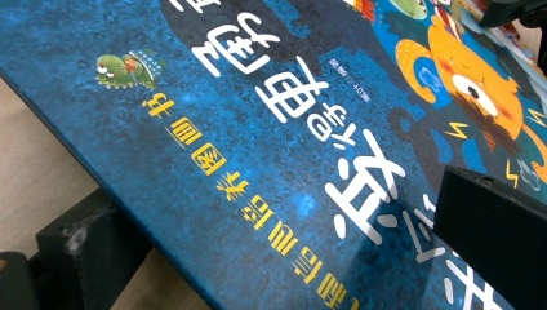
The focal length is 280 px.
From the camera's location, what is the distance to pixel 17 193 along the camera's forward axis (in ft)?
0.310

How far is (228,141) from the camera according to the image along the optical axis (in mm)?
76

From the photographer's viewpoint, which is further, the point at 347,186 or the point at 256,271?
the point at 347,186

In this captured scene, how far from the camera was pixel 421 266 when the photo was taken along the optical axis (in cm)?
8.4

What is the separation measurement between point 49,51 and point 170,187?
0.045m

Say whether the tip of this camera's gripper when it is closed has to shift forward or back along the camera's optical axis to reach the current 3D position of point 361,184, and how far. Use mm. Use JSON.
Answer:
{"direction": "back", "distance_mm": 25}

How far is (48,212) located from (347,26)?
14.3 centimetres

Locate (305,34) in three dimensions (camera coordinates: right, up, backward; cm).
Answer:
(1.3, 4.8, -11.1)

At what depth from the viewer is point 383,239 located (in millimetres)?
83

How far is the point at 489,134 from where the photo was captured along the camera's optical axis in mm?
146

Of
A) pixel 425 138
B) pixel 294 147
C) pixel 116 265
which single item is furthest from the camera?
pixel 425 138

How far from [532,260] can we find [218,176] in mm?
75

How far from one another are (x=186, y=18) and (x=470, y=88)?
16.3 cm

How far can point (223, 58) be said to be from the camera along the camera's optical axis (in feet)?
0.288

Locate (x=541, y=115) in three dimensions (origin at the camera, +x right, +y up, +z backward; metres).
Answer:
(0.180, 0.027, -0.187)

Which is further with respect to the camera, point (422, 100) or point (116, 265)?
point (422, 100)

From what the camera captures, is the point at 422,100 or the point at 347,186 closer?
the point at 347,186

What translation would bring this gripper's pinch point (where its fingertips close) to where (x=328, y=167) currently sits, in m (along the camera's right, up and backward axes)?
(0.007, 0.004, 0.028)

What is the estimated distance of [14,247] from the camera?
0.089 meters

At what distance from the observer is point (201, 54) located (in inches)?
3.35

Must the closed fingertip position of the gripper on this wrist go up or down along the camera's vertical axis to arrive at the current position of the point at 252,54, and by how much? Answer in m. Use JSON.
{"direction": "up", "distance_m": 0.041}

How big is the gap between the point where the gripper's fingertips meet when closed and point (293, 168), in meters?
0.033

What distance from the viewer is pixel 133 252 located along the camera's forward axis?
70 mm

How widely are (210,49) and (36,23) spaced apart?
0.043 m

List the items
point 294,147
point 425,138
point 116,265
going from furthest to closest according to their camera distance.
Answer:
point 425,138 → point 294,147 → point 116,265

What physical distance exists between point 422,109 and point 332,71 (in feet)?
0.165

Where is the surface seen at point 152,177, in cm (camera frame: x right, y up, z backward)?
(-2.8, -0.5, -6.4)
